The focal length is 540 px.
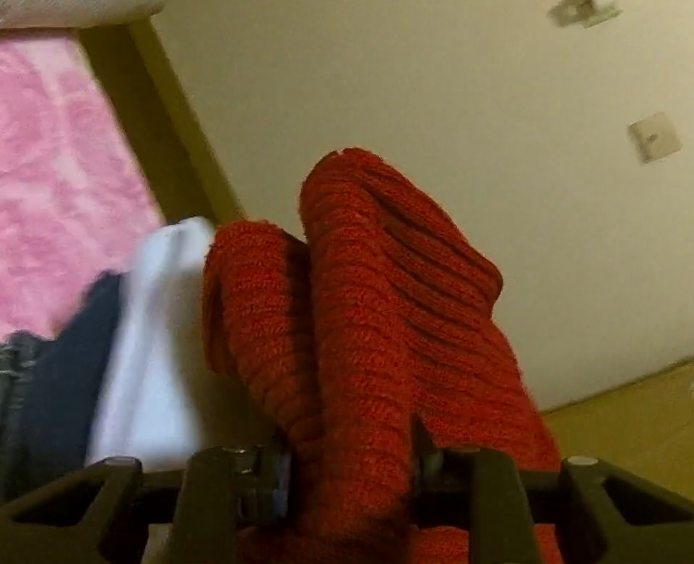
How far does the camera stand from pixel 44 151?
1.386ft

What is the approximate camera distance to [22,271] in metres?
0.411

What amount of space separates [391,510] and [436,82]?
114.1cm

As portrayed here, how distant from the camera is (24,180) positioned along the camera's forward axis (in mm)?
415

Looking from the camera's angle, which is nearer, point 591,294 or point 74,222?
point 74,222

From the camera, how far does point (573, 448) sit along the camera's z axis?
114.7cm

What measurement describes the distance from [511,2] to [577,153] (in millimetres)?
354

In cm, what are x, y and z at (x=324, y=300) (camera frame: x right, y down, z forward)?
(-0.5, 0.4, 13.4)

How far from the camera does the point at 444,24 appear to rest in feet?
3.518

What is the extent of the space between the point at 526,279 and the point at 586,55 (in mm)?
525

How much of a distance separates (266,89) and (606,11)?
799 millimetres

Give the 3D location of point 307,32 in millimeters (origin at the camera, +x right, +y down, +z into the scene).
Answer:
(-93, -575, 1167)

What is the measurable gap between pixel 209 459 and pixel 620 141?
1171 millimetres

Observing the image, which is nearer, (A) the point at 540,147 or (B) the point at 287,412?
(B) the point at 287,412

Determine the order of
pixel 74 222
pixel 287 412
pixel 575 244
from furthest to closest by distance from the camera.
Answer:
pixel 575 244 → pixel 74 222 → pixel 287 412

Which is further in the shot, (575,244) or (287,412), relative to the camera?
(575,244)

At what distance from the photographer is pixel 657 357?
116.9 cm

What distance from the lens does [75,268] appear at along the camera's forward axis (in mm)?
461

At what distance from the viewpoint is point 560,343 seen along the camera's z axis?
122.6 centimetres

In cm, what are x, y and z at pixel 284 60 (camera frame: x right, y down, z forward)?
(-14.9, -52.1, 120.5)

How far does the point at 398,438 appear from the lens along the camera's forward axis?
0.367ft

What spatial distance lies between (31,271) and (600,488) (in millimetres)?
466

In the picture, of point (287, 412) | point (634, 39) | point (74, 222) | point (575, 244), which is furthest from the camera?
point (575, 244)
